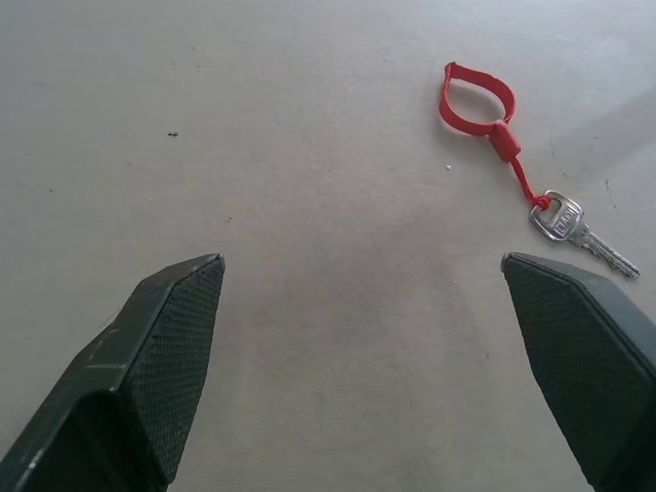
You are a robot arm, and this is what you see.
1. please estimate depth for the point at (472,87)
From the viewpoint of this photo, the point at (472,87) is 19.1 centimetres away.
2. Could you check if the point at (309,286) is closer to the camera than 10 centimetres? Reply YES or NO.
NO
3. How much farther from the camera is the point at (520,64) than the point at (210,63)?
Behind the point at (210,63), at a greater camera distance, sits the point at (520,64), by 2.9 centimetres.
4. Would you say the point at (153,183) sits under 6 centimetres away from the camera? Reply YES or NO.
NO
